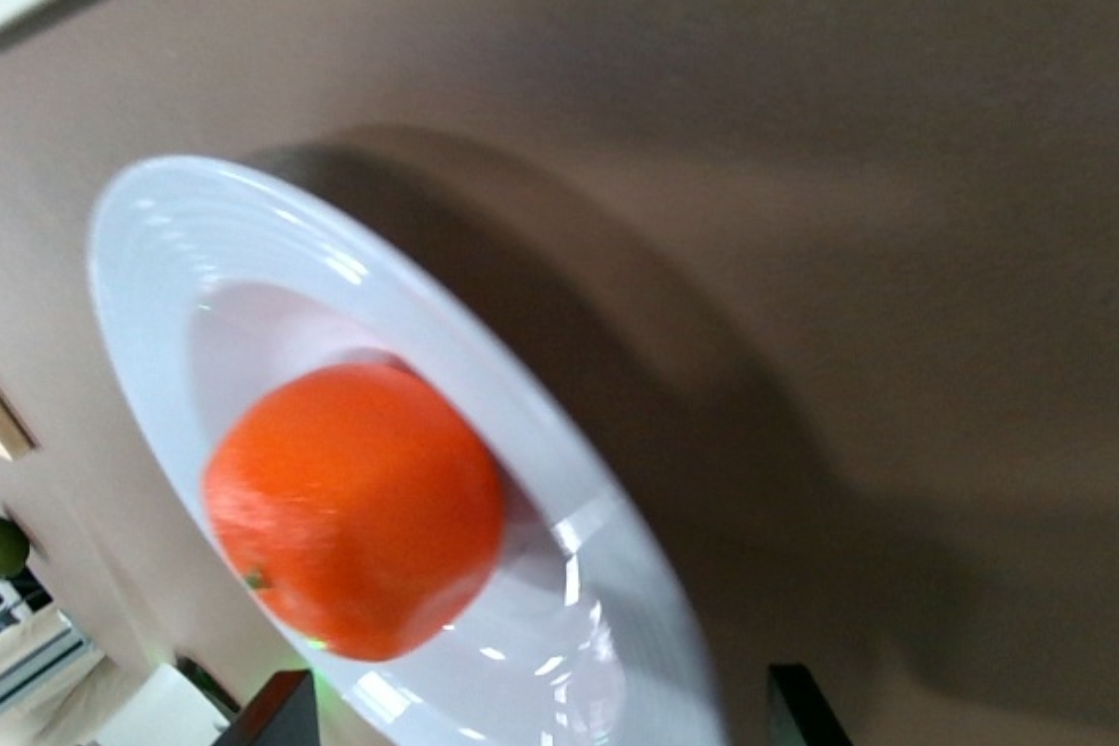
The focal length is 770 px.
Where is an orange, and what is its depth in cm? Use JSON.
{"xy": [354, 508], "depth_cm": 15.8}
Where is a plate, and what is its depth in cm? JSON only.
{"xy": [156, 241], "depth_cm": 18.3}
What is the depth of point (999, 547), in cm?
12.9
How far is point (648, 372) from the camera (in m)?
0.156
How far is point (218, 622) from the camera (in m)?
0.519
